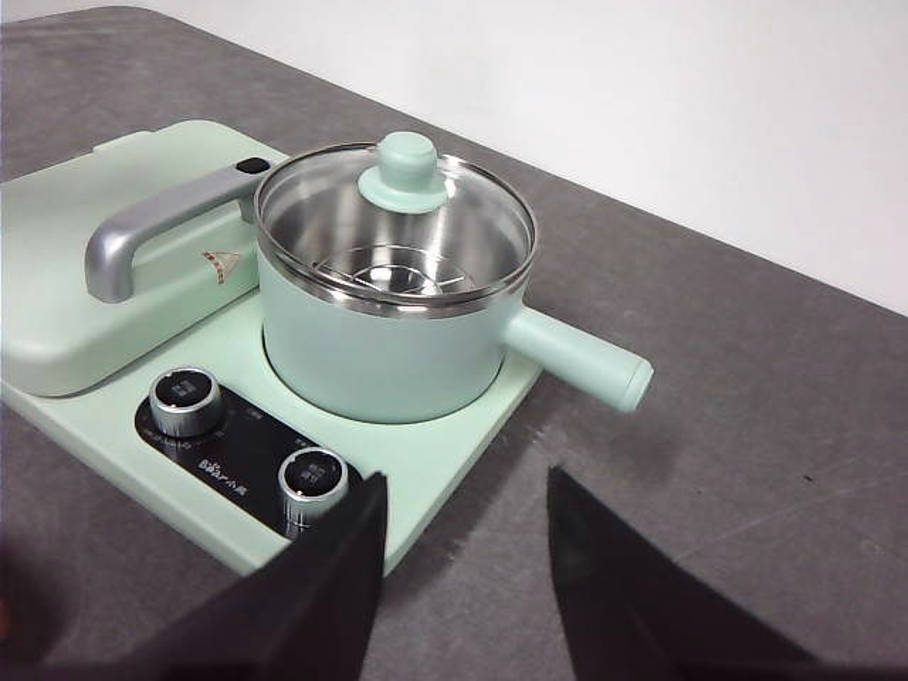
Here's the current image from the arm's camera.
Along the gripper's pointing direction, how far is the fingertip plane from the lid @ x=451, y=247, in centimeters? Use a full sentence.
Counting only the direction the gripper points, the lid @ x=451, y=247 is ahead of the jaw tips by 29.4cm.
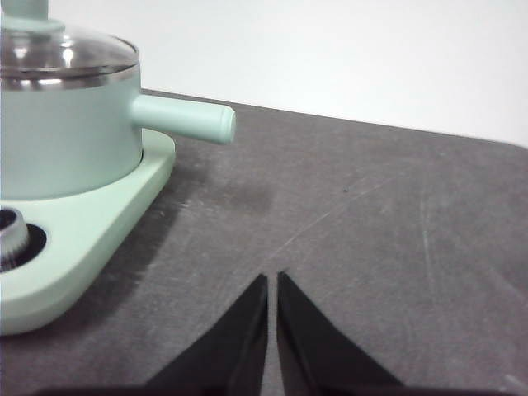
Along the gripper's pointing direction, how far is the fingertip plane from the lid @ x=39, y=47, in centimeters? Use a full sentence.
Counting only the direction the gripper points, the lid @ x=39, y=47 is ahead of the jaw tips by 18.5cm.
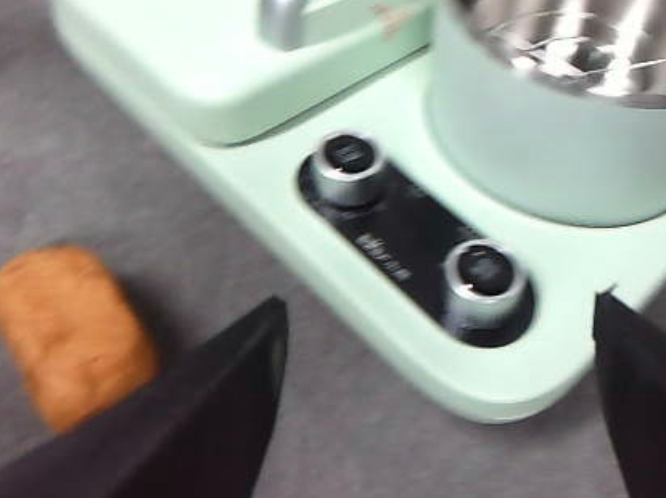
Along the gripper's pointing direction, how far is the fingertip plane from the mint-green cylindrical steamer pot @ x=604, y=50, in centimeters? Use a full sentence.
Counting only the direction the gripper points, the mint-green cylindrical steamer pot @ x=604, y=50 is ahead of the jaw tips by 28.3cm.
